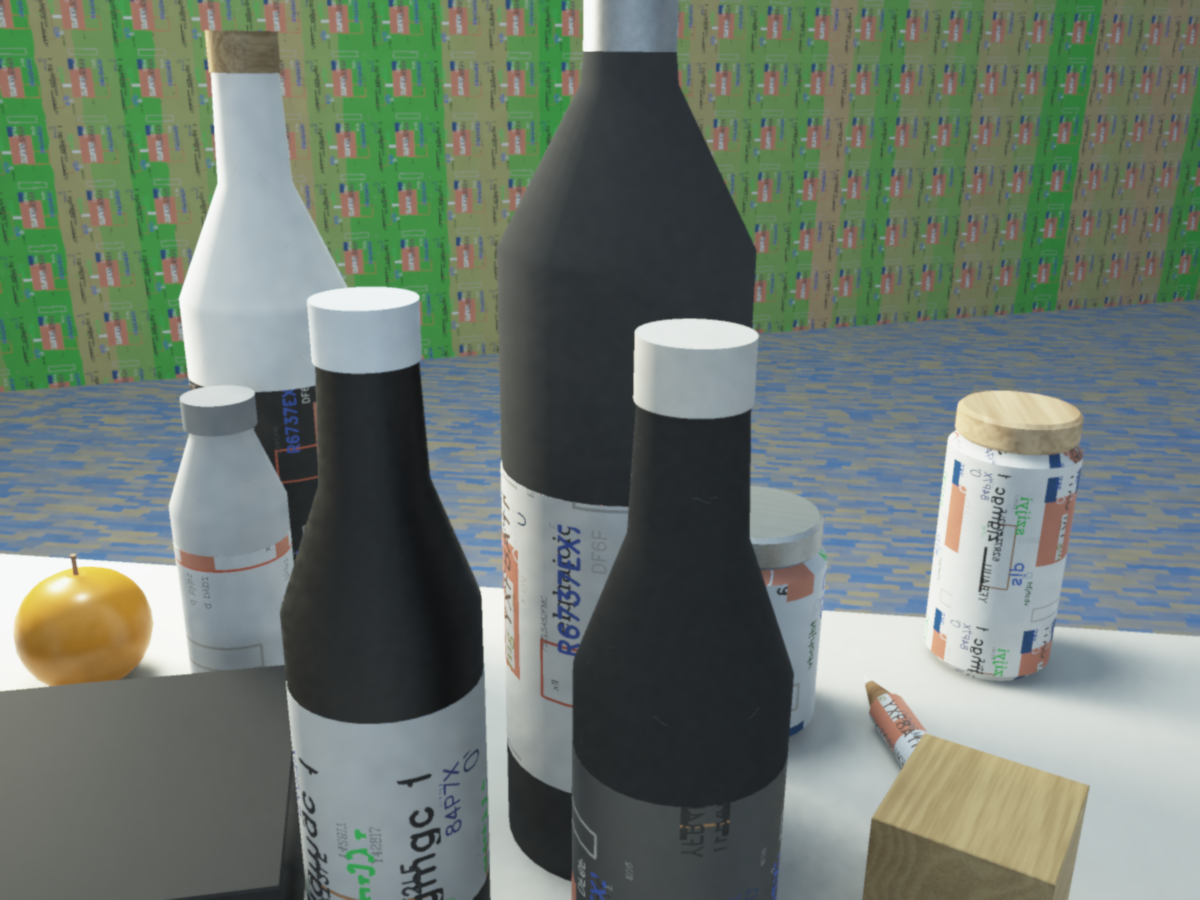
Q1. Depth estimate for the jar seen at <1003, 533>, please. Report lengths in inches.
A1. 20.7 in.

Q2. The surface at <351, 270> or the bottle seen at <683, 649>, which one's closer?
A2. The bottle seen at <683, 649>.

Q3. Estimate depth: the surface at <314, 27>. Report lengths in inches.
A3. 122.8 in.

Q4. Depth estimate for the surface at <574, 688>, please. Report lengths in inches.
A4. 11.8 in.

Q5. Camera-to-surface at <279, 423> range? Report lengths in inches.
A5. 19.9 in.

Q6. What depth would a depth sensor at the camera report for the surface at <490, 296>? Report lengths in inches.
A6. 139.3 in.

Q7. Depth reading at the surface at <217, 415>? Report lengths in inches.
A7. 18.0 in.

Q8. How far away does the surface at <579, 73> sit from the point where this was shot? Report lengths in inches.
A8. 133.9 in.

